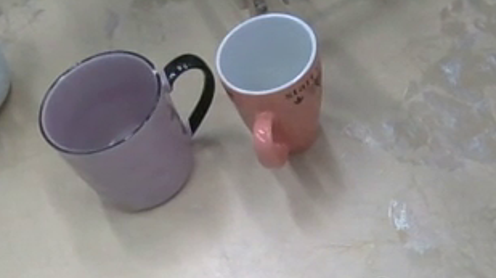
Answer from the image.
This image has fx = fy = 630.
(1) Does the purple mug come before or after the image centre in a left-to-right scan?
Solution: Before.
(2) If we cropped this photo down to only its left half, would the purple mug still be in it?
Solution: Yes.
